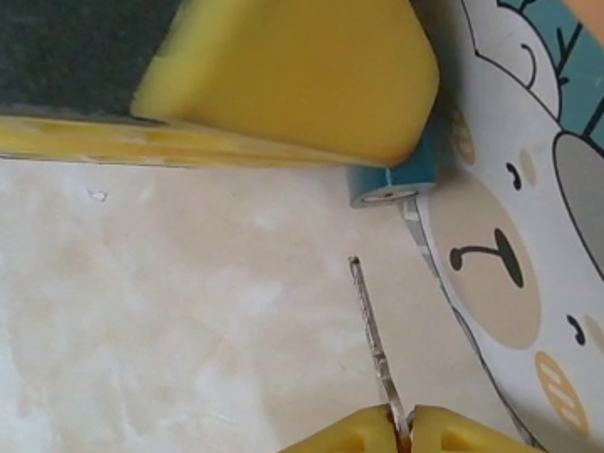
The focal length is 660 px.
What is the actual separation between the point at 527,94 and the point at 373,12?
0.069 feet

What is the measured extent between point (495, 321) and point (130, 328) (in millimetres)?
128

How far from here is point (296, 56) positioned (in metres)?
0.067

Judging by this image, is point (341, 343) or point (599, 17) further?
point (341, 343)

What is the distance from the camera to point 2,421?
7.84 inches

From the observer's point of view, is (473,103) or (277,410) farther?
(277,410)

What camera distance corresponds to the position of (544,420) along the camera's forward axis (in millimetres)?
91

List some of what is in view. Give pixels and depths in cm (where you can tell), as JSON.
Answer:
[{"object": "key", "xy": [374, 339]}, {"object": "pale table", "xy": [59, 339], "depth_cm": 20.4}]

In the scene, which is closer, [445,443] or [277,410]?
[445,443]

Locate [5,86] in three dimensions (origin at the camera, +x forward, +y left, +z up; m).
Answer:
(0.057, 0.024, 0.012)

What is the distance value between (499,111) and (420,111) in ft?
0.034

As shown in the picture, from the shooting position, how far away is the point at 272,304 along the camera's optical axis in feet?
0.610

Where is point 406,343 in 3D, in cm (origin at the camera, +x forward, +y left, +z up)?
(16.9, -2.7, -3.0)

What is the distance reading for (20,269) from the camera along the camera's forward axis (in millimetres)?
220

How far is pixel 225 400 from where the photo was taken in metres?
0.179

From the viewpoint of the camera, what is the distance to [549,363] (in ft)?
0.288

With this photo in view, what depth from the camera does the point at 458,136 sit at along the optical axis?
0.311 feet

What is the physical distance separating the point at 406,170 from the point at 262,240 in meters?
0.109
